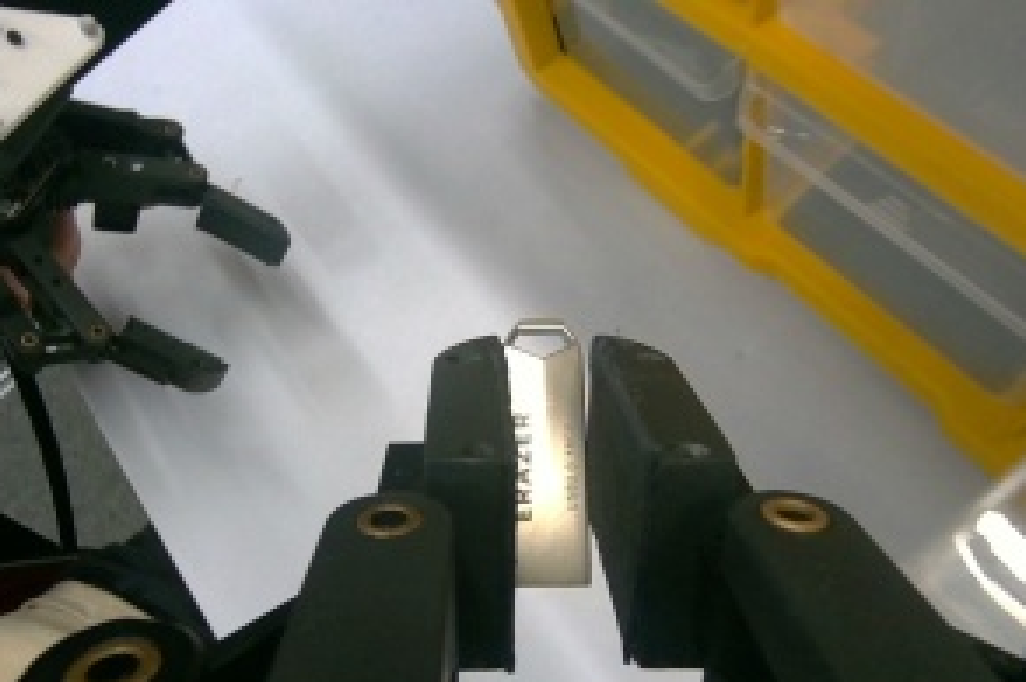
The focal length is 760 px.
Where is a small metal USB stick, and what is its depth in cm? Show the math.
Pixel: (551, 452)
Edge pixels: (543, 322), (553, 584)
Size in pixels = √((553 − 543)² + (584 − 322)²) = 262 px
True size ≈ 3.5 cm
Distance = focal length × true size ÷ size in pixels = 760 × 3.5 ÷ 262 = 10.2 cm
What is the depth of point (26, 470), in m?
1.264
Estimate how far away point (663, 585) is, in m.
0.083
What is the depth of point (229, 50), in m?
0.446
